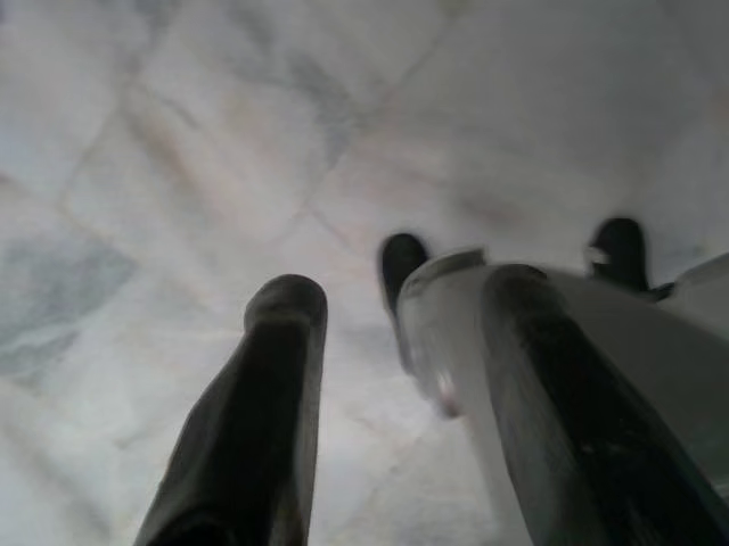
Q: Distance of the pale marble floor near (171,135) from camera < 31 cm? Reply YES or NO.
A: NO
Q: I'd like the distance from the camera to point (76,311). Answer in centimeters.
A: approximately 60 cm
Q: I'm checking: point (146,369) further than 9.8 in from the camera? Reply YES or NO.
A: YES
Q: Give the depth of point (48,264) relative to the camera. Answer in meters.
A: approximately 0.60 m
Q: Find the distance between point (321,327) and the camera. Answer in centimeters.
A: approximately 9 cm
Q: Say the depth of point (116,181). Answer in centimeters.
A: approximately 58 cm
